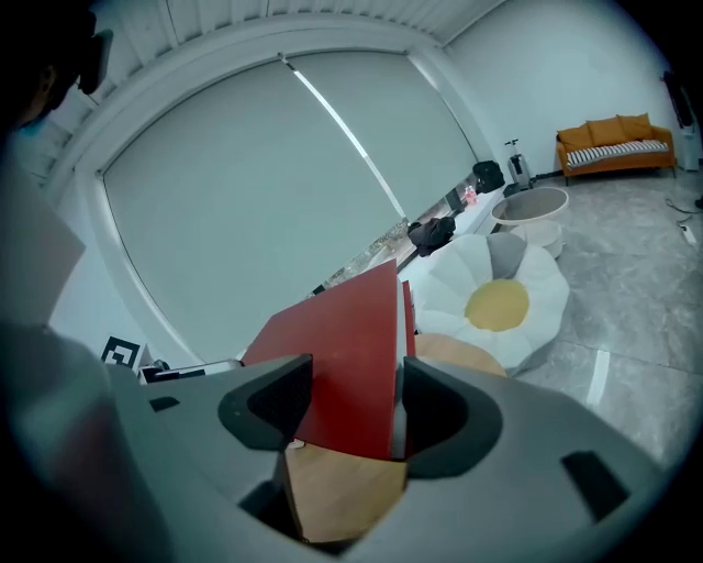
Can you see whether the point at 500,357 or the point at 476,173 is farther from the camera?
point at 476,173

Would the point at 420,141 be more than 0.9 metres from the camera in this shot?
yes

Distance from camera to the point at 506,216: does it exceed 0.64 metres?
yes

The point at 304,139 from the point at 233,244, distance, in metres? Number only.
0.824

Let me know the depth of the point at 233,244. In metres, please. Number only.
0.821

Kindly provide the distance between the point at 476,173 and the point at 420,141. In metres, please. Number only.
0.939

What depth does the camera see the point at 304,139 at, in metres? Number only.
0.897

